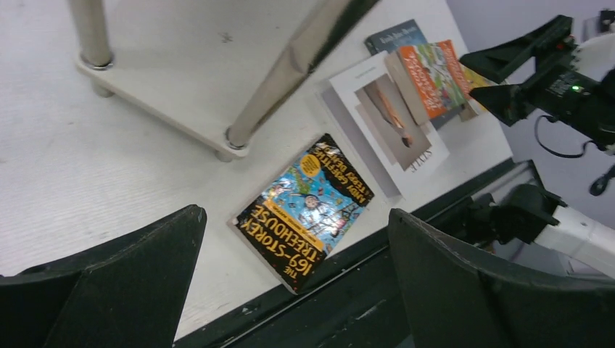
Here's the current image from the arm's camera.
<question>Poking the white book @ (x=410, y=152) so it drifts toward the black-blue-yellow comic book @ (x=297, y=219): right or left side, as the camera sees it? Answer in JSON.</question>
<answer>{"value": "right"}</answer>
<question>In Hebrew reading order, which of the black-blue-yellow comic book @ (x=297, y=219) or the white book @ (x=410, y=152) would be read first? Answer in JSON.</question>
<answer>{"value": "the white book"}</answer>
